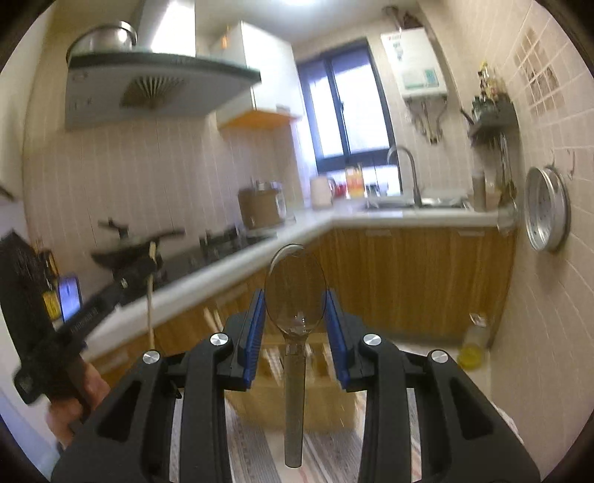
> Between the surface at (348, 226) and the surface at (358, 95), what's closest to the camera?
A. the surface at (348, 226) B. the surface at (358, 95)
A.
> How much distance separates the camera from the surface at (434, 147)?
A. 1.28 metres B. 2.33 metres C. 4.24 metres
A.
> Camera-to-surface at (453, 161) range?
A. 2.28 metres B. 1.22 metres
B.
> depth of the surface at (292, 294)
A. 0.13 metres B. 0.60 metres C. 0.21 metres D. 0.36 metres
A.
